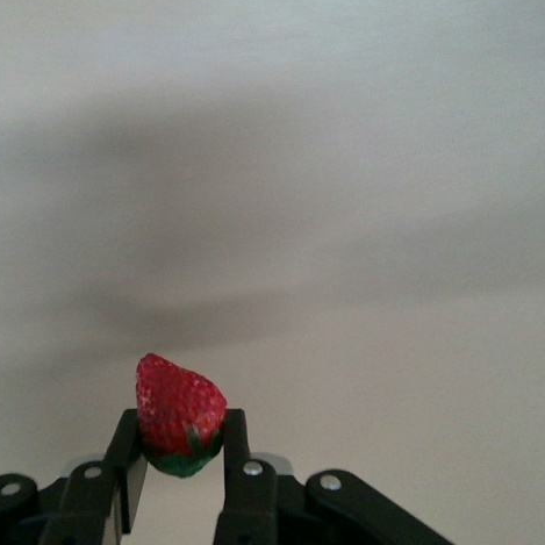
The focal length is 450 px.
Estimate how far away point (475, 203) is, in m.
0.217
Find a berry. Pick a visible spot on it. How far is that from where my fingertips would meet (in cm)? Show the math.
Where the fingertips would meet: at (183, 431), depth ≈ 16.4 cm
Berry: at (179, 415), depth ≈ 13.3 cm
Forward = object depth - fingertip depth = 13.3 - 16.4 = -3.1 cm
Right of the fingertips ≈ 0.1 cm
Down from the fingertips ≈ -1.6 cm
Straight-line distance = sqrt(forward^2 + right^2 + down^2) = sqrt((-3.1)^2 + 0.1^2 + (-1.6)^2) = 3.5 cm
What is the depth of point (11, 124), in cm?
21.5
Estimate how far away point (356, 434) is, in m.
0.283
